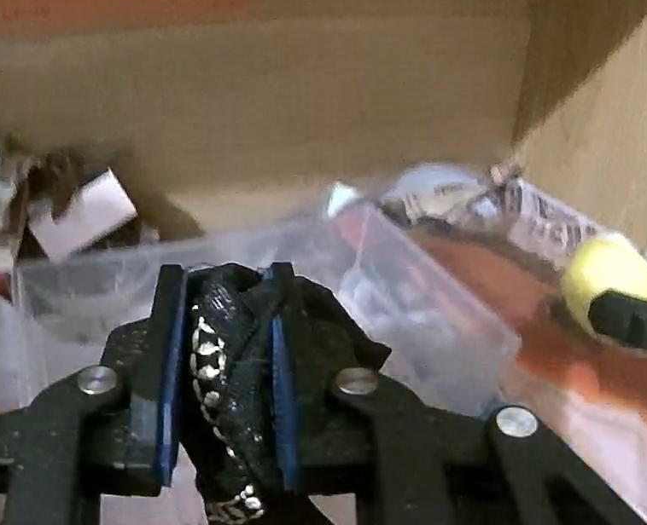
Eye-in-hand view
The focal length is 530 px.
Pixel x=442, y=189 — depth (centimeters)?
56.6 centimeters.
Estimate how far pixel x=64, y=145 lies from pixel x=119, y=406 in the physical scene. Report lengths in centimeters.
34.8 centimeters.
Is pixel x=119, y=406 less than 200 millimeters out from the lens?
Yep.
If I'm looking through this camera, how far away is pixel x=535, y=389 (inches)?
14.0 inches.
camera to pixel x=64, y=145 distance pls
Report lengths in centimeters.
36.2 centimeters.
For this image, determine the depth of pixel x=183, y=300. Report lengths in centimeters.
10.7 centimeters.
